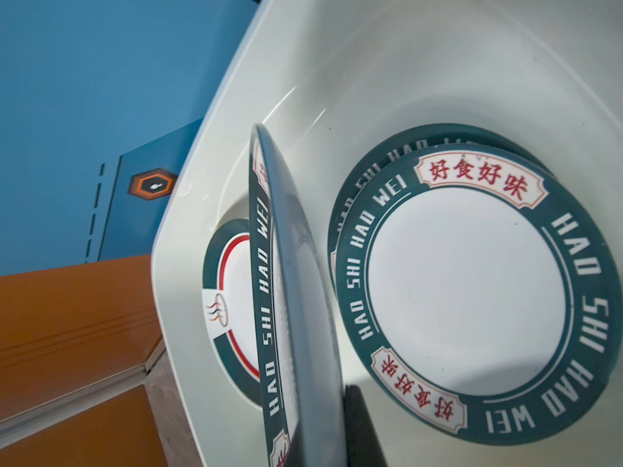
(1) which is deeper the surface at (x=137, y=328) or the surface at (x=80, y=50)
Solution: surface at (x=137, y=328)
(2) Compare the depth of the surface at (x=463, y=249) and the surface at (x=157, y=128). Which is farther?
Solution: surface at (x=157, y=128)
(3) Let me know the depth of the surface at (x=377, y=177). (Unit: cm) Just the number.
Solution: 21.0
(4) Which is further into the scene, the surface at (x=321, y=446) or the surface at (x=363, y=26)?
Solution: surface at (x=363, y=26)
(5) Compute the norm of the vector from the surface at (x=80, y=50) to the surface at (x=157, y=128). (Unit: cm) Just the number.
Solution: 7.2
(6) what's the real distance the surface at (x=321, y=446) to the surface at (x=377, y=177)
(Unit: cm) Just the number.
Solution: 17.4
